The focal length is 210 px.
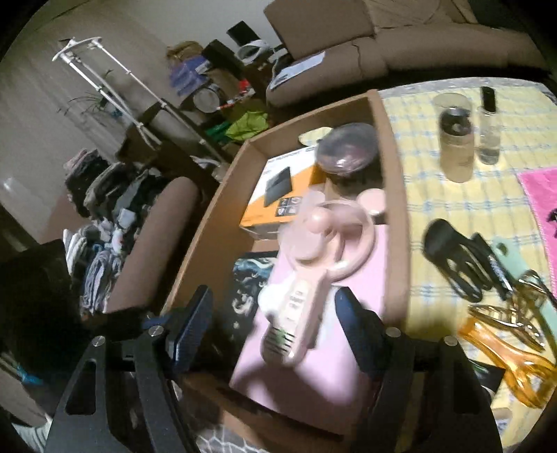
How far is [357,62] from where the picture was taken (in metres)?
0.615

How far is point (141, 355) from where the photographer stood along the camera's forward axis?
0.057 meters

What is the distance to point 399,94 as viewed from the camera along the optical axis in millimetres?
311

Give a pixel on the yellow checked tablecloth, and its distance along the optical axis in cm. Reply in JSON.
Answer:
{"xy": [452, 209], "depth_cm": 16.6}

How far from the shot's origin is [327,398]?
0.365 ft

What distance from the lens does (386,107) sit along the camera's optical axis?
30.9 centimetres

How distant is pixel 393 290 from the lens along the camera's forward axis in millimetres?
94

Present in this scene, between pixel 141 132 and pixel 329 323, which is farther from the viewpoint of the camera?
pixel 141 132

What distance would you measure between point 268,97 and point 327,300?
1.052 meters

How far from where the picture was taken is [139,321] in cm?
13.0

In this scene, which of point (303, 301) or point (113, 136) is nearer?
point (303, 301)

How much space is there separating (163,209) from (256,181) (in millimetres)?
568

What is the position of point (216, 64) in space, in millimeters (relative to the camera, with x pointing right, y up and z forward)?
(-451, 1318, 1275)

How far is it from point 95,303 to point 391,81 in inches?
57.24

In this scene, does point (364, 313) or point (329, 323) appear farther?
point (329, 323)

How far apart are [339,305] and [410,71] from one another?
3.104ft

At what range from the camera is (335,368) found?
124 millimetres

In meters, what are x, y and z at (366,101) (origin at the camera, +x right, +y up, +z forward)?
(0.117, 0.162, 0.215)

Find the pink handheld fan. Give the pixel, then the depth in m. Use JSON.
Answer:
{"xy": [313, 278], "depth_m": 0.158}
